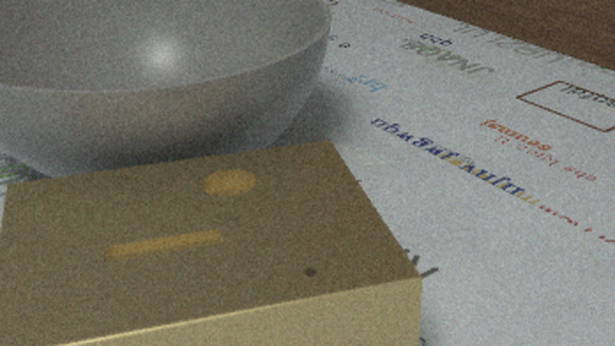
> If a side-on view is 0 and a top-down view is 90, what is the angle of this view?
28°
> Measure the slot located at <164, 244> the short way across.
0.4 inches
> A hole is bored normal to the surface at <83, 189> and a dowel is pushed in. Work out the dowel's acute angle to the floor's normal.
0°
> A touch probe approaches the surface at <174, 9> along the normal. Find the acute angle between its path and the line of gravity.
70°
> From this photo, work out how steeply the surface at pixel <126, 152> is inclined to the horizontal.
65°
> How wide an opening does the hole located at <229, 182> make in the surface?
0.8 inches
